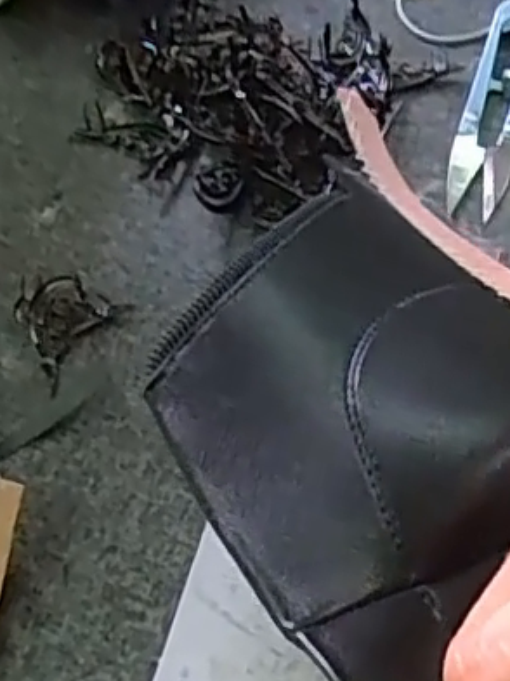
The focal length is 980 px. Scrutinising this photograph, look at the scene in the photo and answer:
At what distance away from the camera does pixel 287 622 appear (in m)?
0.182

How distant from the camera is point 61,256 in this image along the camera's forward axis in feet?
1.163

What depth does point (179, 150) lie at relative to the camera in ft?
1.211

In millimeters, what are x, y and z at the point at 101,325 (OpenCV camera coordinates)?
(-50, -5, 332)

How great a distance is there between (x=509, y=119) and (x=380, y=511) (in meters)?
0.200

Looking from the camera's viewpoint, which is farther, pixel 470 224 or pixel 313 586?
pixel 470 224

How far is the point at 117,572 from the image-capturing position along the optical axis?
28.2 centimetres

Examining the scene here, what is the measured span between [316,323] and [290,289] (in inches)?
0.48

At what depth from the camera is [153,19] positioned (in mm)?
409

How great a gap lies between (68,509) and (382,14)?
0.771ft

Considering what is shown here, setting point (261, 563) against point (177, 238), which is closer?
point (261, 563)

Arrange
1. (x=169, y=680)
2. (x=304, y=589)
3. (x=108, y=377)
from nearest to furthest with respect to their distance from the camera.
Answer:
(x=304, y=589)
(x=169, y=680)
(x=108, y=377)

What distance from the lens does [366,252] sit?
28.6 cm

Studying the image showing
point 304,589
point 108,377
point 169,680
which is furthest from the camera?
point 108,377

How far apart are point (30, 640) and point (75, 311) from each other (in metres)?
0.109

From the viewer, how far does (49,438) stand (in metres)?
0.312

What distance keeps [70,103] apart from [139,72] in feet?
0.114

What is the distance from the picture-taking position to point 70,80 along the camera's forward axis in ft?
1.349

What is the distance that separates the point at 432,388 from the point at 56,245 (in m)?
0.165

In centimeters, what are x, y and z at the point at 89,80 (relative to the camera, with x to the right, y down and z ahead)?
(-6.5, -10.3, 40.7)

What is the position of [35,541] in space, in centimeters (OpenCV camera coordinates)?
(-6.4, 5.9, 29.2)

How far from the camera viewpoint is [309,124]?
344 millimetres
